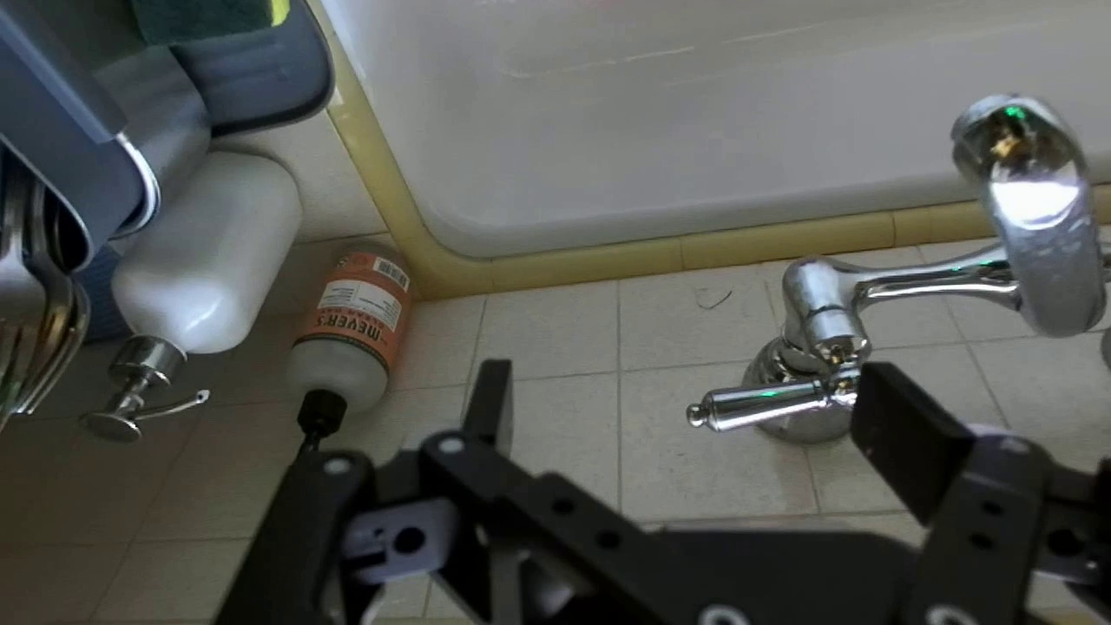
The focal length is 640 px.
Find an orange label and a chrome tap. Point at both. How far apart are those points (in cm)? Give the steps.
Orange label: at (360, 315), depth ≈ 43.3 cm
Chrome tap: at (1039, 272), depth ≈ 22.1 cm
Offset across the image ≈ 30.2 cm
Depth offset = 43.3 − 22.1 = 21.2 cm
Straight-line distance = √(offset across the image² + depth offset²) = √(30.2² + 21.2²) = 36.9 cm
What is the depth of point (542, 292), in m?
0.509
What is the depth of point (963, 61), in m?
0.488
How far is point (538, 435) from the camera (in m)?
0.415
